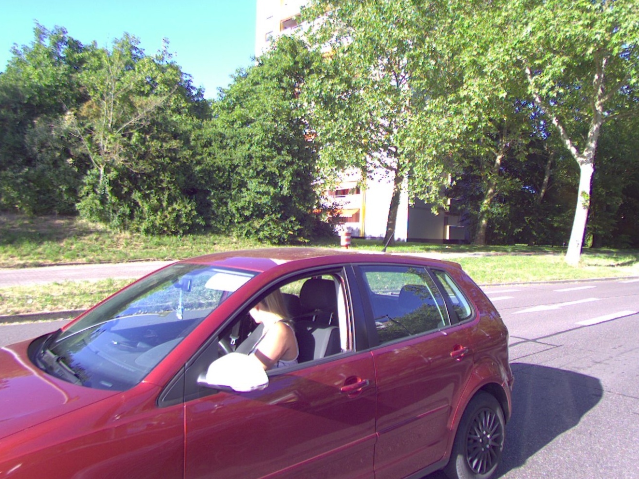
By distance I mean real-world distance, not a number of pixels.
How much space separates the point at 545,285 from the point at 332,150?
33.3 feet

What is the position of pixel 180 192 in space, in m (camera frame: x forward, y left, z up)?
(20.88, 6.12, 1.99)

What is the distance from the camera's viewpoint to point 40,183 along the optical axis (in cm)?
1885

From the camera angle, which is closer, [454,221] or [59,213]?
[59,213]

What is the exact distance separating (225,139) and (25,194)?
8.91 meters

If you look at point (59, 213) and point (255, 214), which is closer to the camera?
point (59, 213)

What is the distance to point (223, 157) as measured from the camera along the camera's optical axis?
871 inches

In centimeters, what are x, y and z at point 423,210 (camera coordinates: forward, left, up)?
(4708, -1008, 274)

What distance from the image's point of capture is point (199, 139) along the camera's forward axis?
2236 cm

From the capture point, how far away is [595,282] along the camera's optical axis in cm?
1805

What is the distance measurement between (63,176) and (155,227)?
13.4ft

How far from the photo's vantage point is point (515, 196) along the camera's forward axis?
4135cm

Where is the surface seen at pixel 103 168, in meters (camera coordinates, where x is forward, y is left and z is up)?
(19.03, 8.72, 2.74)

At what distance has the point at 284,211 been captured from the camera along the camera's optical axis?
23376mm

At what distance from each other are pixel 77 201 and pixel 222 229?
20.0 feet

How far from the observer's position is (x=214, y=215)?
21.7m

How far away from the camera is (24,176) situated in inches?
735

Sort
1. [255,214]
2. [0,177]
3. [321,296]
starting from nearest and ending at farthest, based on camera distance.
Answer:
[321,296]
[0,177]
[255,214]

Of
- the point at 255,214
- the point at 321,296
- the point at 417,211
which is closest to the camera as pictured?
the point at 321,296

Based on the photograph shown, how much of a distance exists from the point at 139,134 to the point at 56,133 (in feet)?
10.7

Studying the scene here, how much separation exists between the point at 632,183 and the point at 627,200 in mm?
3953

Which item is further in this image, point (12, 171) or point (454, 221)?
point (454, 221)

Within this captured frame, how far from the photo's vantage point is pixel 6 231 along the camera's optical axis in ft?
54.5
